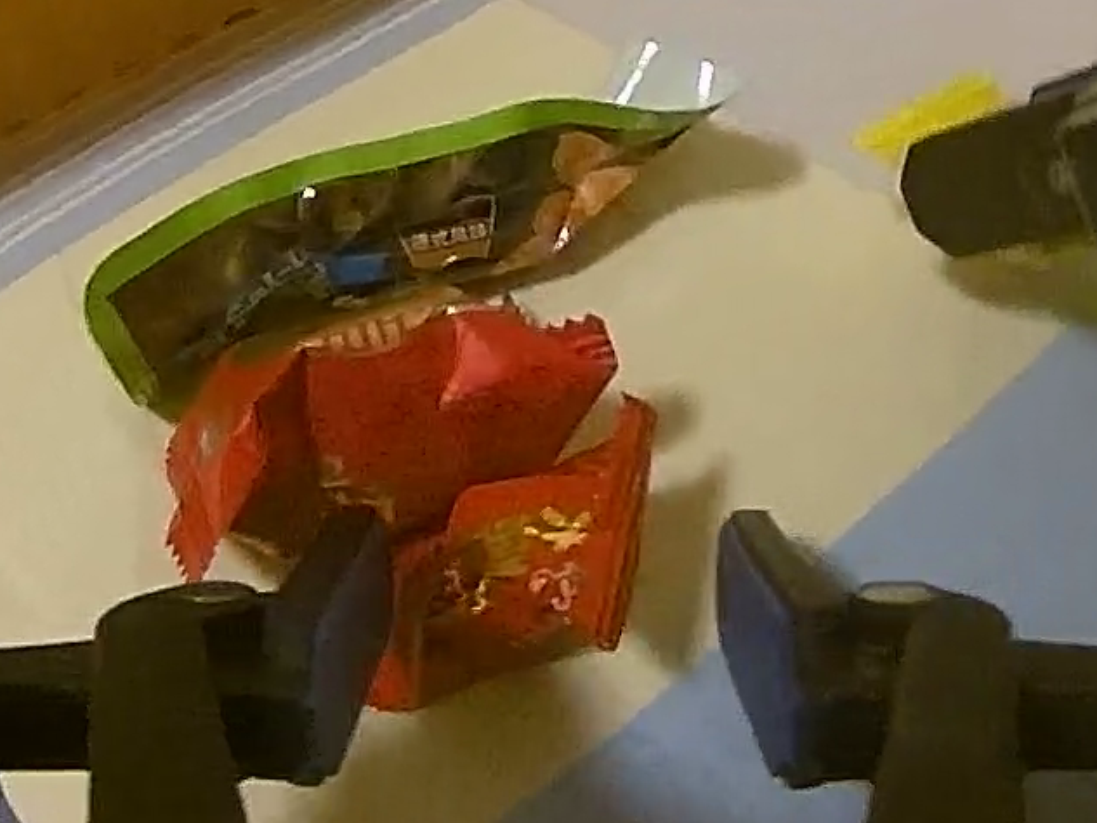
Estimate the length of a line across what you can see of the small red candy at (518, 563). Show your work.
True size ≈ 2.4 cm
Endpoints: (476, 488), (570, 654)
Apparent size = √((570 - 476)² + (654 - 488)²) = 191 px
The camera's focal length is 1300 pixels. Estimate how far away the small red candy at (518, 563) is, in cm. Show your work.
Distance from the camera = focal length × true size / apparent size = 1300 × 2.4 / 191 = 16.3 cm
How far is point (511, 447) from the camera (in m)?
0.170
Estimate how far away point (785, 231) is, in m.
0.220
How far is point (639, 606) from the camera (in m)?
0.172
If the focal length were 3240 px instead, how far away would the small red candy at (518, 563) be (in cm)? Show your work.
Distance from the camera = focal length × true size / apparent size = 3240 × 2.4 / 191 = 40.7 cm
